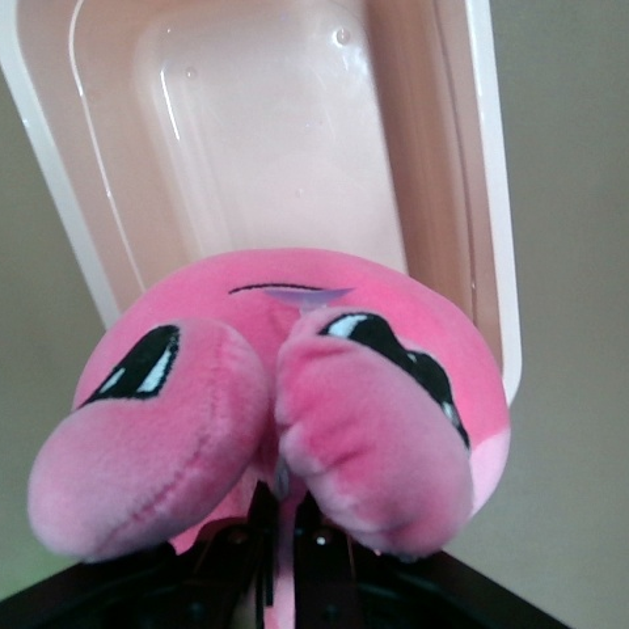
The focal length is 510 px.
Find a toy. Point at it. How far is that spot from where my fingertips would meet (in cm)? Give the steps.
Where the fingertips would meet: at (296, 501), depth ≈ 16.4 cm
Toy: at (298, 370), depth ≈ 12.3 cm
Ahead = object depth - fingertip depth = 12.3 - 16.4 = -4.1 cm
Right of the fingertips ≈ 0.3 cm
Down from the fingertips ≈ -4.7 cm
Straight-line distance = sqrt(ahead^2 + right^2 + down^2) = sqrt((-4.1)^2 + 0.3^2 + (-4.7)^2) = 6.2 cm
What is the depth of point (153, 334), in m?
0.13
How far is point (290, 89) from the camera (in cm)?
37.1
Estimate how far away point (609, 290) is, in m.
0.45
